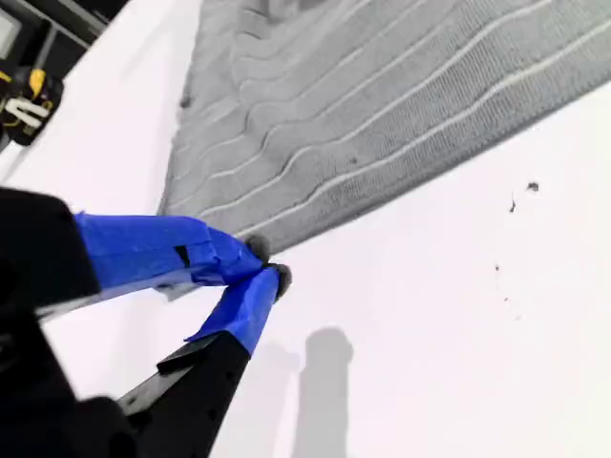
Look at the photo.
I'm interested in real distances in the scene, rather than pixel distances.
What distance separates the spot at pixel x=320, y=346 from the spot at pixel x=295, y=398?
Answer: 2.2 cm
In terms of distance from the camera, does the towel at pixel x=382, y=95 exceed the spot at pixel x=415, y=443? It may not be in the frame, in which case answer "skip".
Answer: yes
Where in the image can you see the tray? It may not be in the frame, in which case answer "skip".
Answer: skip
